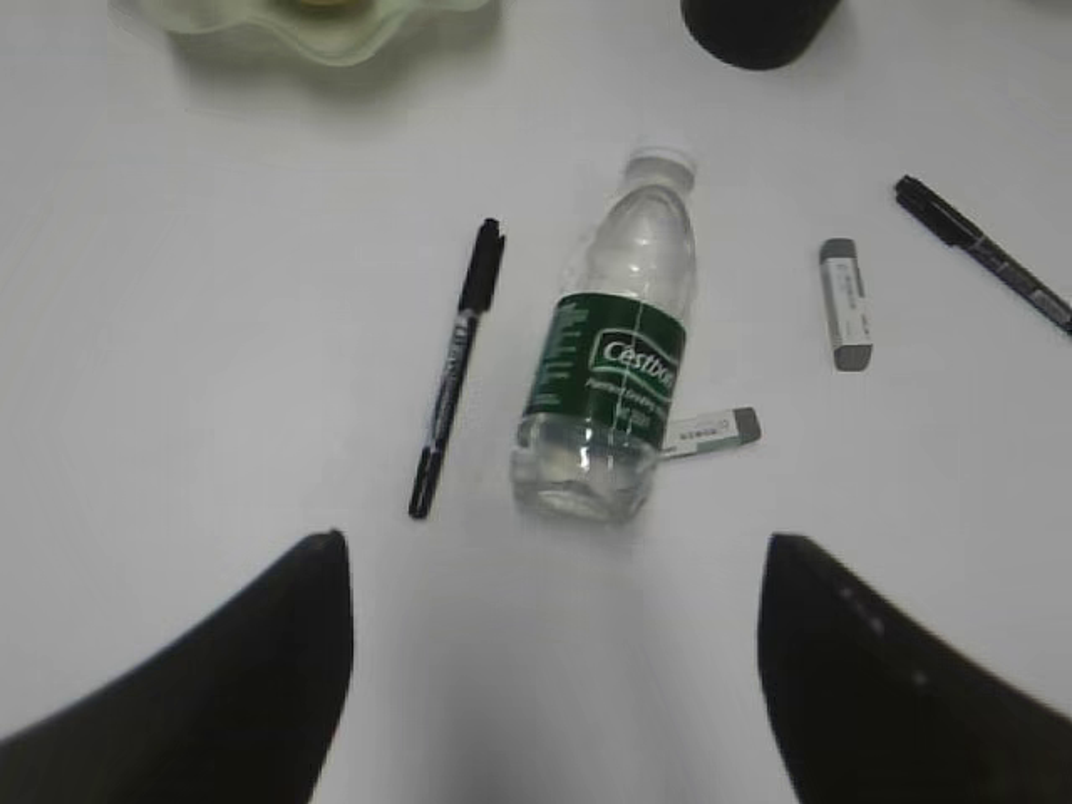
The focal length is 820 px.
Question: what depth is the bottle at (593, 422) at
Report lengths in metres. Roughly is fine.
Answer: Depth: 0.31 metres.

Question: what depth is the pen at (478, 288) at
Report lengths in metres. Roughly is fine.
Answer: Depth: 0.37 metres.

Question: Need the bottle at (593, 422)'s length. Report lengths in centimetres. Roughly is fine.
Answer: I'd say 16 centimetres.

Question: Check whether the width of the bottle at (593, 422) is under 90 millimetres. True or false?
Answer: True

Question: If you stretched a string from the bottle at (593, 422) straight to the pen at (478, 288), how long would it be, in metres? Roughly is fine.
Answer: Approximately 0.10 metres.

